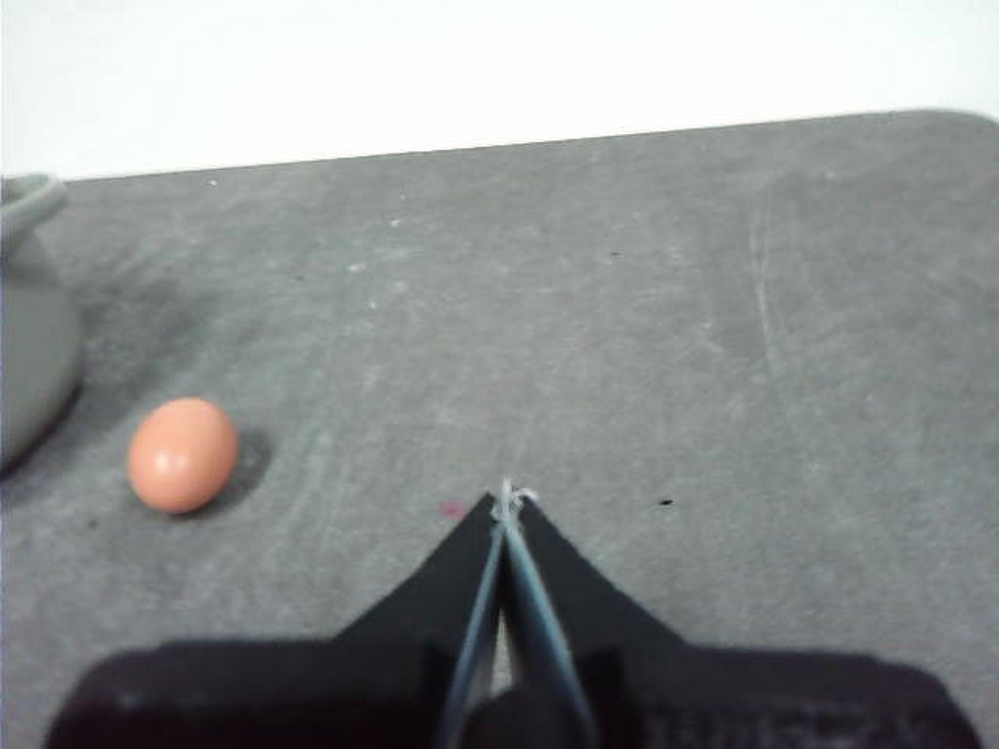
What's the straight-line gap from fingertip to the pot located at 28,328?
roughly 0.298 m
What's the straight-line gap from fingertip to the egg located at 181,453?
roughly 0.207 m
